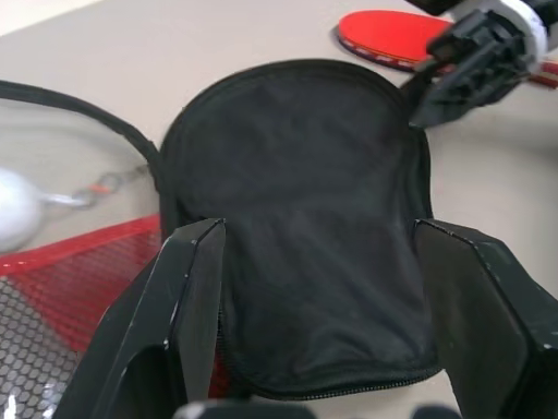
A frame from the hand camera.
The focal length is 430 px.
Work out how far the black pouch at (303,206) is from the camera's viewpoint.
The depth is 25.9 cm.
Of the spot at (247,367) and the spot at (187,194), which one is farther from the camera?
Looks like the spot at (187,194).
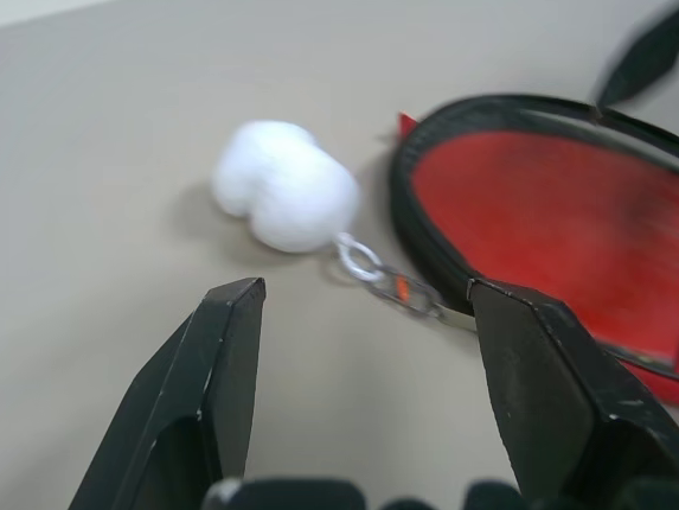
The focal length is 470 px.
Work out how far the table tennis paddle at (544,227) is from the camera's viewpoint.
The depth is 22.4 cm.
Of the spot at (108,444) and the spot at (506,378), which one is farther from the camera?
Looks like the spot at (506,378).
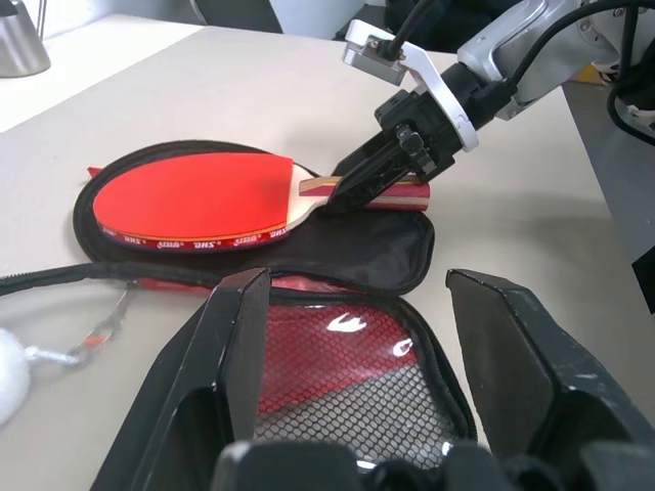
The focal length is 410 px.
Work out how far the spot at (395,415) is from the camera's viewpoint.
The depth is 19.7 cm.
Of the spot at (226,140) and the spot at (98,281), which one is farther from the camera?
Looks like the spot at (226,140).
